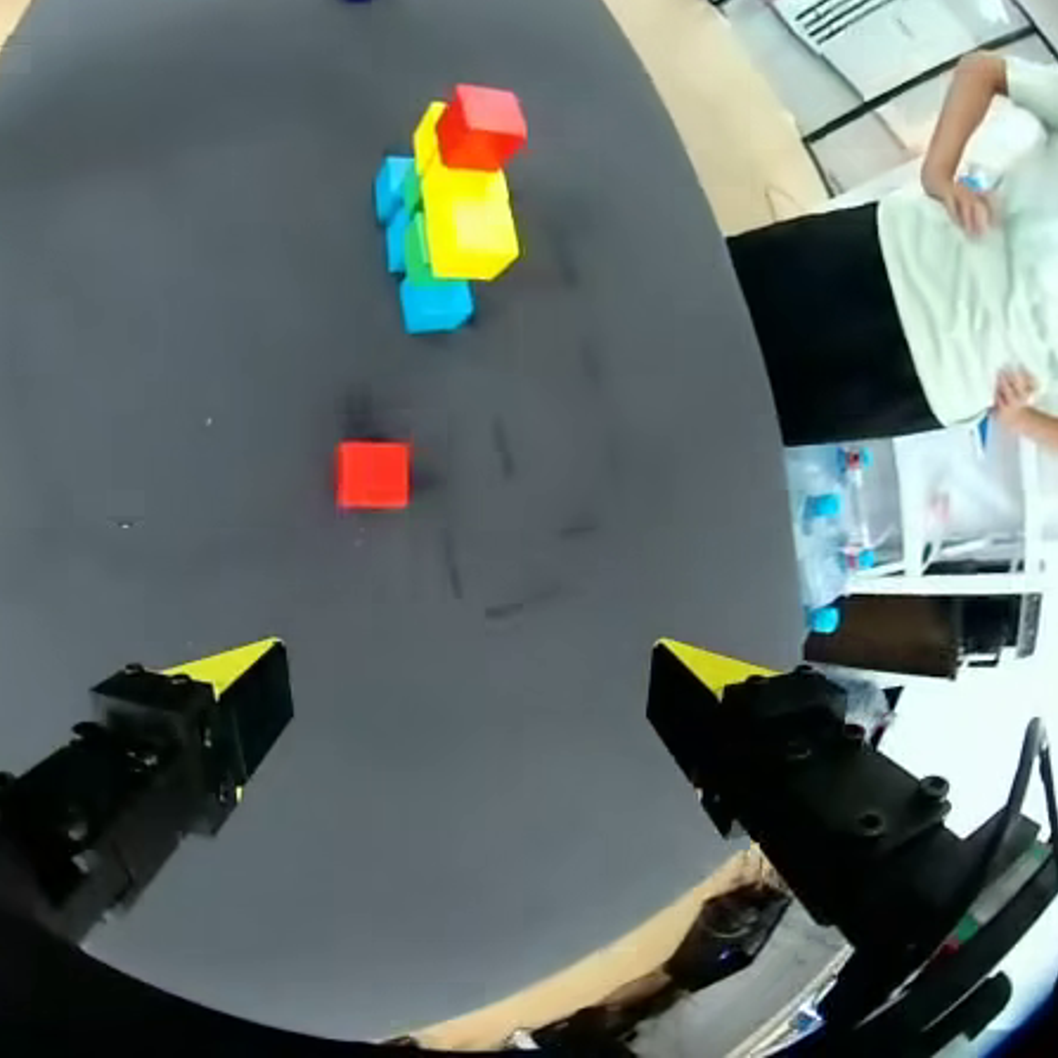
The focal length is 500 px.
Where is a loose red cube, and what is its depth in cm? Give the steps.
Position in the image: (372, 474)
Edge pixels: (337, 474), (410, 474)
Apparent size = 410 − 337 = 73 px
Actual size ≈ 3.5 cm
Depth = focal length × actual size ÷ apparent size = 500 × 3.5 ÷ 73 = 24.0 cm
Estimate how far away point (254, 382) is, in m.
0.237
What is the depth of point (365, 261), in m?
0.268
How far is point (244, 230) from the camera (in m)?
0.239
